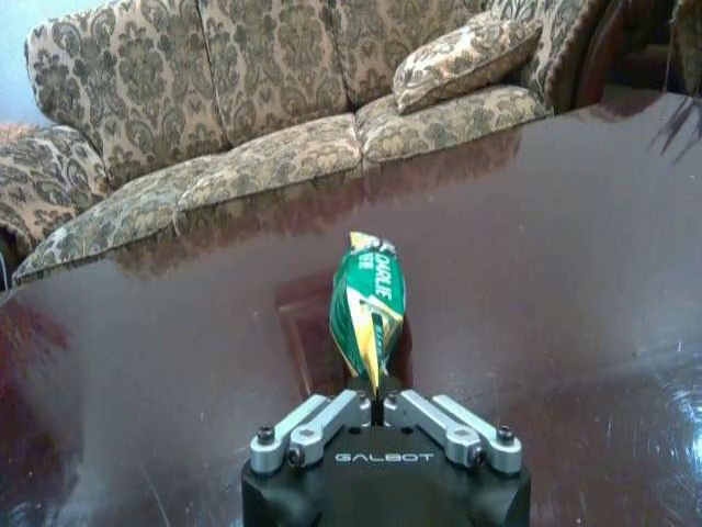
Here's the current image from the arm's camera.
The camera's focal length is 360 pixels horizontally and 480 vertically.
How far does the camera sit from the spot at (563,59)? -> Looking through the camera, the spot at (563,59) is about 94.1 cm away.
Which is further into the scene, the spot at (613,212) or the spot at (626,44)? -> In this photo, of the spot at (613,212) and the spot at (626,44), the more distant one is the spot at (626,44).
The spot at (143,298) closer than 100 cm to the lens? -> Yes
